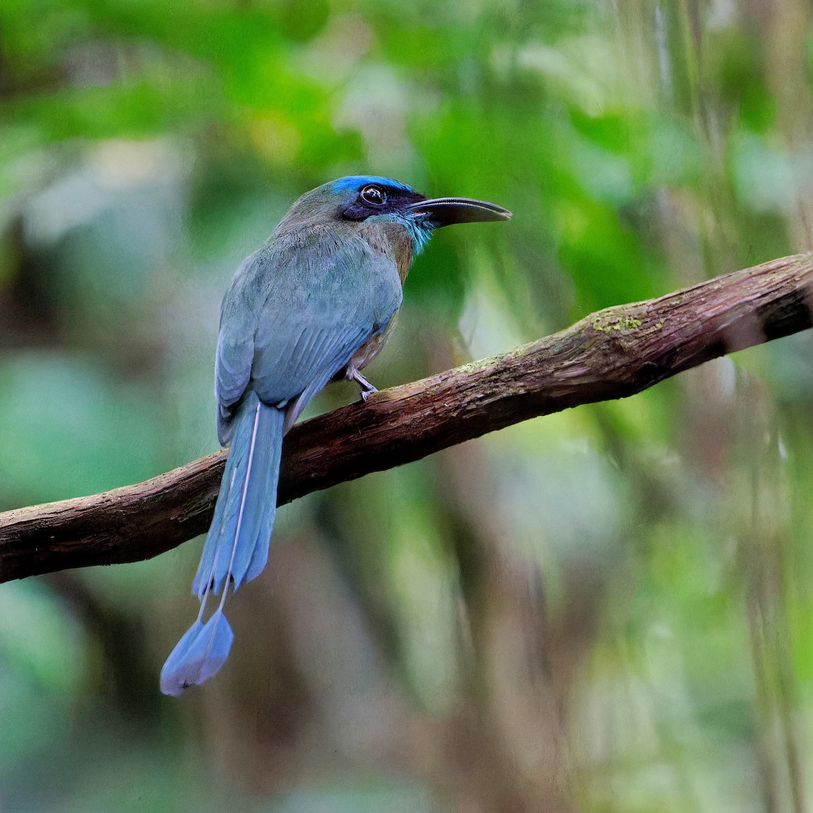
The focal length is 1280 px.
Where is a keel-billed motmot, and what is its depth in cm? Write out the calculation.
Position in the image: (295, 358)
Edge pixels: (161, 688), (377, 179)
Size in the image = √((377 − 161)² + (688 − 179)²) = 553 px
True size ≈ 27.0 cm
Depth = focal length × true size ÷ size in the image = 1280 × 27.0 ÷ 553 = 62.5 cm
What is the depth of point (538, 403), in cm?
56.8
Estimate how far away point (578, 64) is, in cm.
66.0
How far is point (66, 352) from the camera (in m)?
0.671
